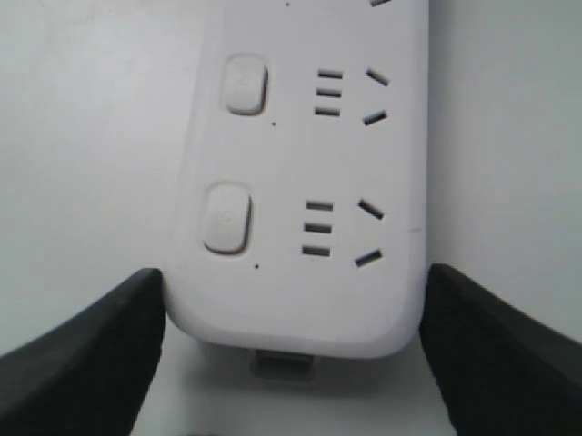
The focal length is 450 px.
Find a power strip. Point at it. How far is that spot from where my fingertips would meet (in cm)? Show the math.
Where the fingertips would meet: pixel (295, 317), depth ≈ 12.0 cm
Power strip: pixel (296, 256), depth ≈ 10.2 cm
Forward = object depth - fingertip depth = 10.2 - 12.0 = -1.8 cm
Right of the fingertips ≈ 0.0 cm
Down from the fingertips ≈ -1.8 cm
Total distance = sqrt(forward^2 + right^2 + down^2) = sqrt((-1.8)^2 + 0.0^2 + (-1.8)^2) = 2.5 cm
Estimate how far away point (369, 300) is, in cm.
10.0
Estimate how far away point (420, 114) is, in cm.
11.6
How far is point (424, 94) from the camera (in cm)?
11.9
